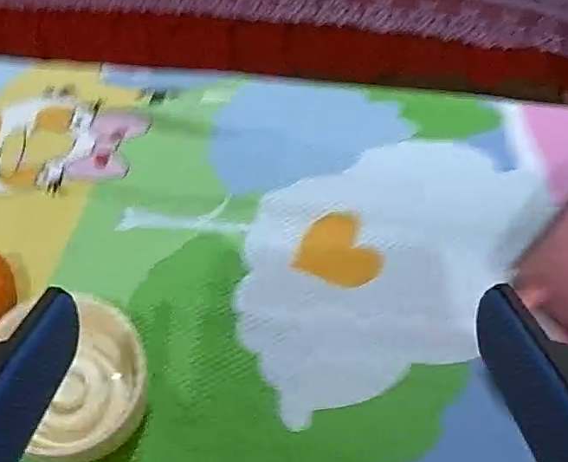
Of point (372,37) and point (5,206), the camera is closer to point (5,206).
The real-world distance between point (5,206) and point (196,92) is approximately 4.6 inches.
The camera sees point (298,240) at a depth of 8.6 inches.
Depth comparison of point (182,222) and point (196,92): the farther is point (196,92).
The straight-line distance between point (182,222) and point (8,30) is 42.8 inches.
